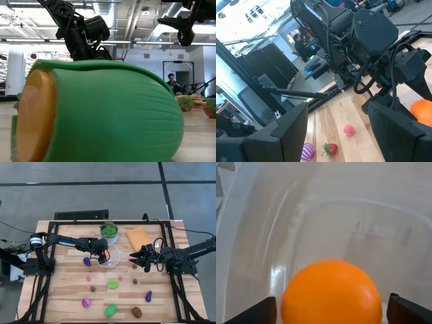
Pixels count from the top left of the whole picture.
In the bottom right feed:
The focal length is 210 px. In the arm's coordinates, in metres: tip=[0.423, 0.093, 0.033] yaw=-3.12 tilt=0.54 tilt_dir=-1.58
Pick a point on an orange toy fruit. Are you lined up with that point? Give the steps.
Orange toy fruit: pixel (332, 310)
Spot straight below the gripper: (330, 304)
Gap right in the picture ≈ -0.002 m
Gap up in the picture ≈ -0.003 m
Picture right, in the arm's axes = (cos(yaw), sin(yaw)) = (cos(-3.12), sin(-3.12)) = (-1.000, -0.022)
Picture up, in the arm's axes = (-sin(yaw), cos(yaw)) = (0.022, -1.000)
Move = gap right · picture right + gap up · picture up = -0.002 · (-1.000, -0.022) + (-0.003) · (0.022, -1.000) = (0.002, 0.003) m
Target = tip + move = (0.423, 0.093) + (0.002, 0.003) = (0.425, 0.096) m
Length of the move = √(0.002² + 0.003²) = 0.004 m
Lined up (within 0.02 m)? 0.004 < 0.02, so yes
